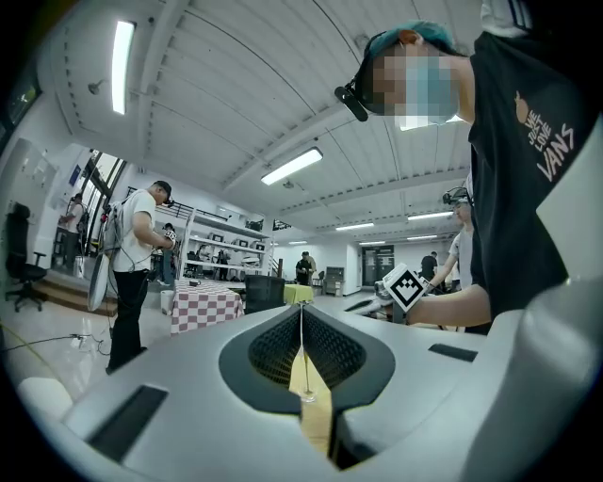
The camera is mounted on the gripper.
In this image, is the surface at (x=229, y=187) over 20ft away from the camera?
=> nope
Calculate the distance from the surface at (x=177, y=175) to the surface at (x=414, y=224). I need it in feet.
=> approximately 24.0ft
The surface at (x=374, y=254) farther than the surface at (x=204, y=124) by? I need it in feet.
=> approximately 13.6ft
Work out how far the surface at (x=414, y=224) is from the camera's viewpoint. I need it in feet.
=> approximately 14.8ft
What is the distance between the camera and the surface at (x=377, y=200)? I need it in feet.
=> approximately 11.6ft
Along the viewing direction, how far away is the surface at (x=417, y=137)? I need it in feet.
=> approximately 5.0ft
The surface at (x=229, y=187) is how far from the surface at (x=374, y=254)? I need it in feet.
=> approximately 19.0ft
What's the camera depth reading for the surface at (x=177, y=175)? I need it in feet.
=> approximately 7.9ft
